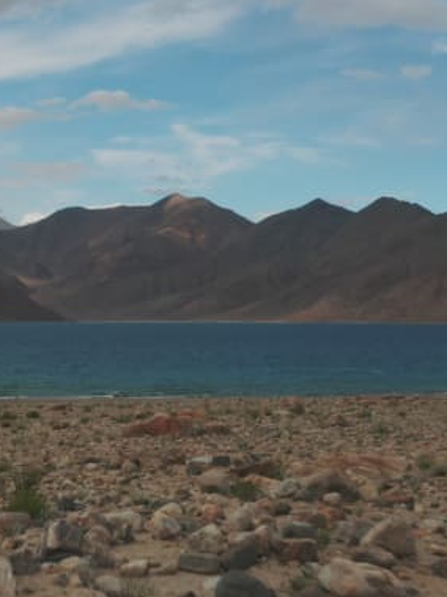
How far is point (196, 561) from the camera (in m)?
6.969
